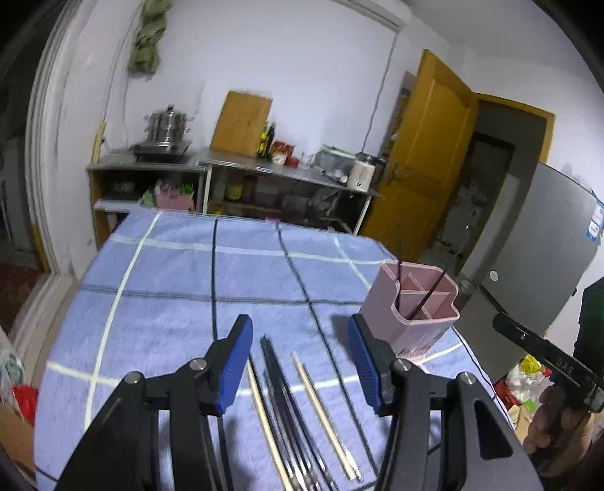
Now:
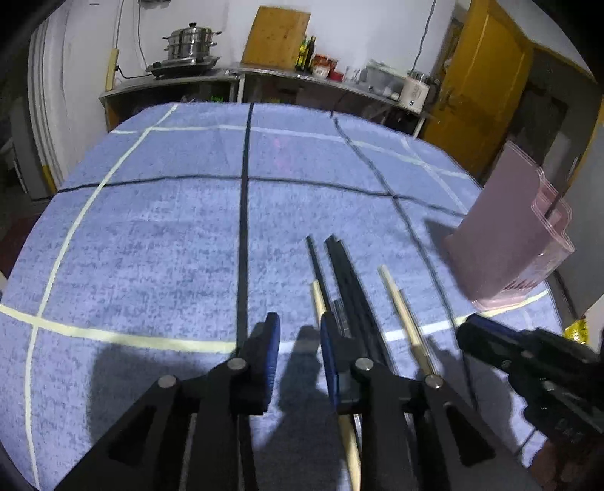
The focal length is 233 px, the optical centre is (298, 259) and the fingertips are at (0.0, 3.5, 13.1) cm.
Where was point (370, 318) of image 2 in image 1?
[282, 380]
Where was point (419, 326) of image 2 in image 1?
[314, 383]
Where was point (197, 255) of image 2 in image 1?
[193, 348]
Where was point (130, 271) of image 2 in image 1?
[156, 356]
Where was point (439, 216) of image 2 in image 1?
[347, 309]
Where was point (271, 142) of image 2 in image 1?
[230, 263]
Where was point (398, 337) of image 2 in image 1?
[299, 389]
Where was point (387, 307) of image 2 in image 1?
[294, 374]
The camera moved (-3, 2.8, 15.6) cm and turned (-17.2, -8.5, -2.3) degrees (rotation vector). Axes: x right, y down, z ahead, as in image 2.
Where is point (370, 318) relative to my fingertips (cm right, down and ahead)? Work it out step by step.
Match in image 1: (282, 380)
Lens distortion: too large to triangulate
Depth by eye ≈ 14.7 cm
Right of the camera ≈ 4.8 cm
Down from the camera ≈ 4.0 cm
From the fingertips = (right, down, depth) - fingertips = (4.8, 4.0, 14.7) - (0.0, 3.5, 13.1) = (4.8, 0.5, 1.6) cm
Is that point where the fingertips would close? maybe
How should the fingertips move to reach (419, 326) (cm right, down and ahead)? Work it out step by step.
Match in image 1: (314, 383)
Lens distortion: too large to triangulate
Depth by eye ≈ 15.0 cm
Right of the camera ≈ 8.9 cm
Down from the camera ≈ 5.0 cm
From the fingertips = (right, down, depth) - fingertips = (8.9, 5.0, 15.0) - (0.0, 3.5, 13.1) = (8.9, 1.5, 1.9) cm
Is that point where the fingertips would close? no
